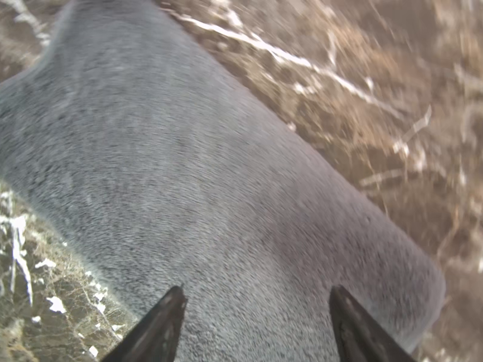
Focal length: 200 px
**Question:** Can you confirm the cloth at (202, 188) lies to the right of the end effector? Return a boolean.
**Answer:** False

**Question:** What's the forward offset of the cloth at (202, 188) from the fingertips along the tool axis?
**Answer:** 98 mm.

